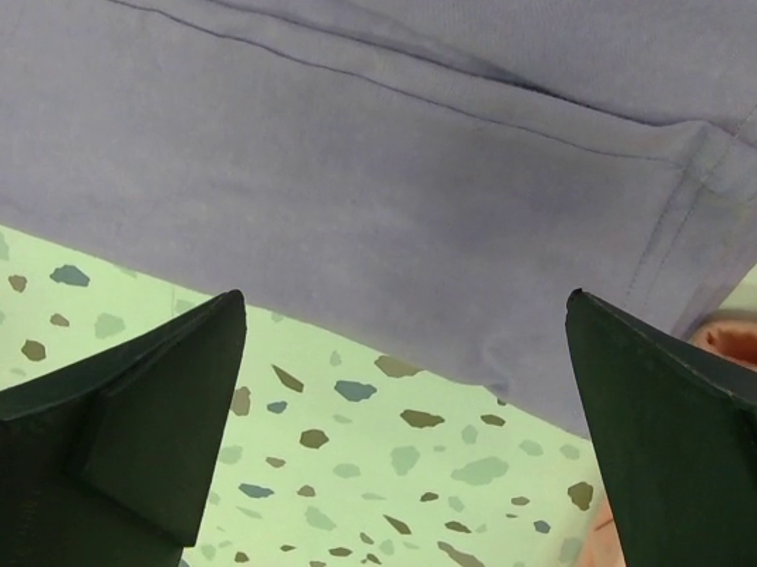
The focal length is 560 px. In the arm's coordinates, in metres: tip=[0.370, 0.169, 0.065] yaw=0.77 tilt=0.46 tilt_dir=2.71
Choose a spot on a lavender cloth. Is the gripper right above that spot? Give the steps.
Lavender cloth: pixel (406, 116)
Going straight down, the gripper lands at: (432, 222)
Offset right in the picture ≈ -0.008 m
Offset up in the picture ≈ 0.037 m
Picture right, in the arm's axes = (cos(yaw), sin(yaw)) = (cos(0.77), sin(0.77)) = (0.718, 0.696)
Picture up, in the arm's axes = (-sin(yaw), cos(yaw)) = (-0.696, 0.718)
Move = offset right * picture right + offset up * picture up = -0.008 * (0.718, 0.696) + 0.037 * (-0.696, 0.718) = (-0.031, 0.021) m
Goal = tip + move = (0.370, 0.169) + (-0.031, 0.021) = (0.339, 0.190) m
Distance to move = sqrt((-0.031)^2 + 0.021^2) = 0.037 m
Lined up (within 0.02 m)? 0.037 >= 0.02, so no
